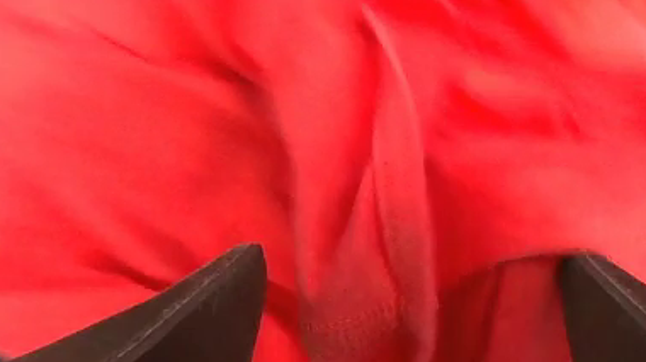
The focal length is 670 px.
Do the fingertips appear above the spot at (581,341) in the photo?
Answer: Yes.
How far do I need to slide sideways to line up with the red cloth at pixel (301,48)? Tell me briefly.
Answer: 35 millimetres left, more or less.
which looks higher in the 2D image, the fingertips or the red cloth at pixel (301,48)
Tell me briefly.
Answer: In the 2D image, the red cloth at pixel (301,48) appears higher than the fingertips.
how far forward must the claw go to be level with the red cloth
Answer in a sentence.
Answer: I'd say 81 millimetres.
